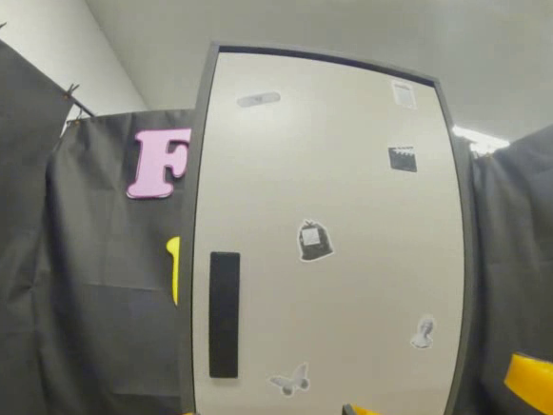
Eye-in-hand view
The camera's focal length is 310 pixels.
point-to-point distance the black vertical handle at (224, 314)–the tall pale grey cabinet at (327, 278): 138mm
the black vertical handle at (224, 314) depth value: 337mm
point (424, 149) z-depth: 445mm
